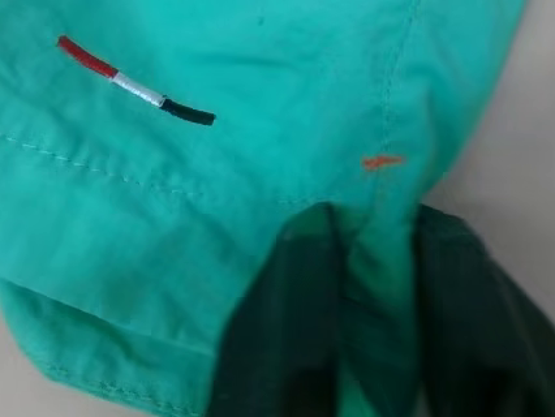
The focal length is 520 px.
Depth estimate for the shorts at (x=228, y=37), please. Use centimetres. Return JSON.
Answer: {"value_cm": 11.0}
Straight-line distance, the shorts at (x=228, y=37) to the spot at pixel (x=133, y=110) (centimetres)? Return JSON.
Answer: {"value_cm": 2.6}
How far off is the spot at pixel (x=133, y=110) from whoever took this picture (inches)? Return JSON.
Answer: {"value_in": 4.4}
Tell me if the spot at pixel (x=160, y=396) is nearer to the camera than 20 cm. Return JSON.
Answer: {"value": true}
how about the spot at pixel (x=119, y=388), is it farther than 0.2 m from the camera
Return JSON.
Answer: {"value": false}
